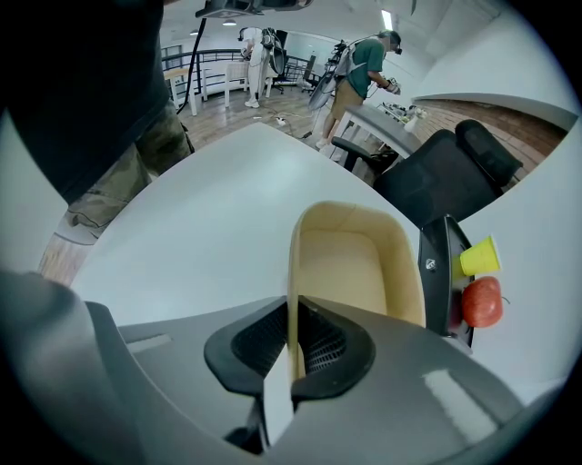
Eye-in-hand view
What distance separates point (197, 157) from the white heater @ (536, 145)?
There isn't a white heater in this view.

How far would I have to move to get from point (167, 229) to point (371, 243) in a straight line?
approx. 249mm

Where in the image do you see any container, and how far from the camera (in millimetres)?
(350, 259), 142mm

